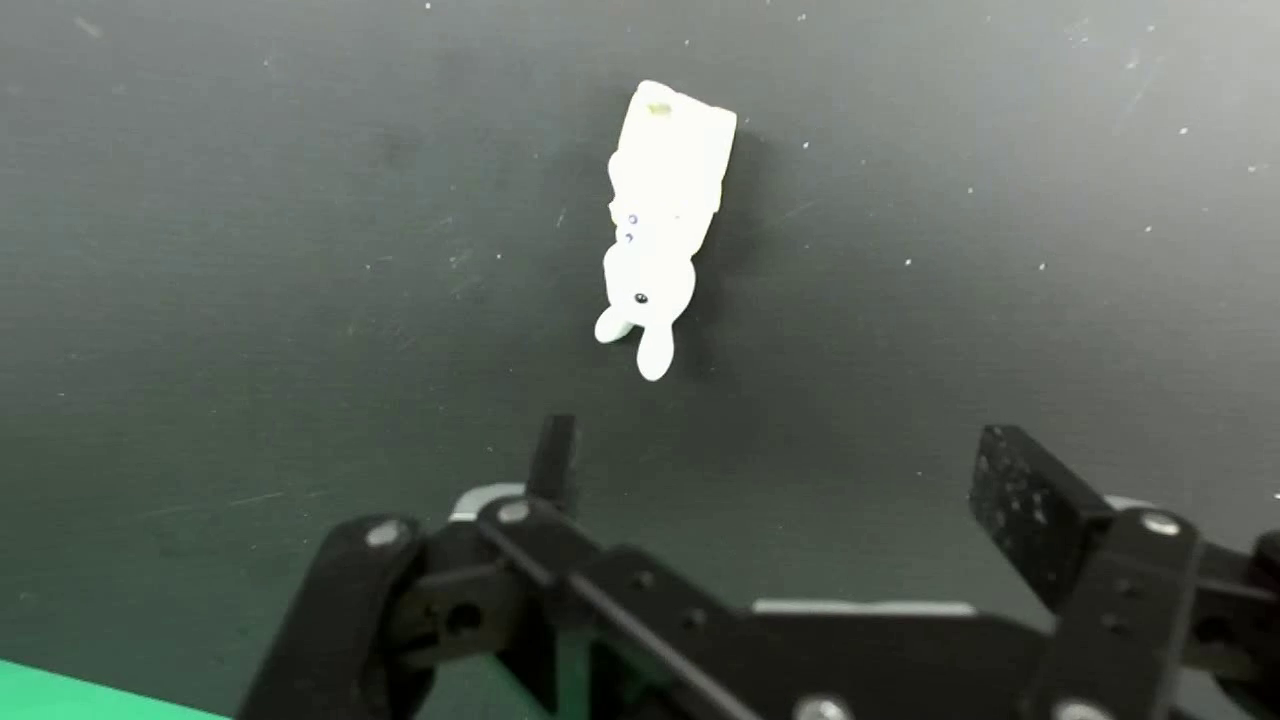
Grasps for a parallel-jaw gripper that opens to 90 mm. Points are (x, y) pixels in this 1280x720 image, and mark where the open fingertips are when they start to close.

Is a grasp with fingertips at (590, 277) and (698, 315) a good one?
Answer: Yes

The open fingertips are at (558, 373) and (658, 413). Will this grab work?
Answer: No

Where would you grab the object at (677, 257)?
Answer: [[586, 226], [735, 249]]

